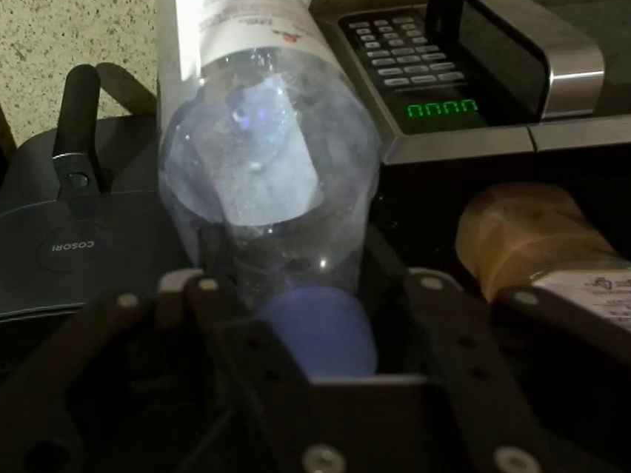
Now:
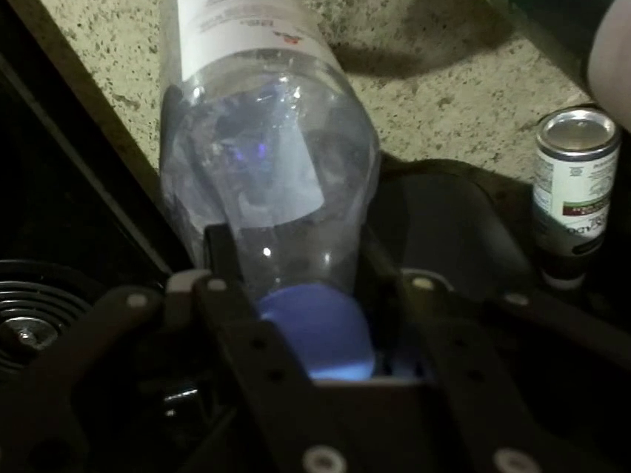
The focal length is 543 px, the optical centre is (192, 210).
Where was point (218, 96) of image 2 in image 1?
moved
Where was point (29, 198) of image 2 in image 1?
out of view
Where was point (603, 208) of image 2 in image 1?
hidden
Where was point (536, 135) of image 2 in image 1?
hidden
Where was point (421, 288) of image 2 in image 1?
on the gripper
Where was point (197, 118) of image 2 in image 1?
moved
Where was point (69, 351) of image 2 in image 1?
on the gripper
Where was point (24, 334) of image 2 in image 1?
out of view
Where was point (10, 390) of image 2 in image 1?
on the gripper
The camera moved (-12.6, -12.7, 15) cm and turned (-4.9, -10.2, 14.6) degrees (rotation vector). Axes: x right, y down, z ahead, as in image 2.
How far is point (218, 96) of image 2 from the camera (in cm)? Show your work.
Match in image 1: it moved, so can't triangulate
Estimated depth ≈ 17.6 cm
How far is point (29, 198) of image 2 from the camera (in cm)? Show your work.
Match in image 1: out of view, so can't triangulate
Estimated depth ≈ 39.2 cm
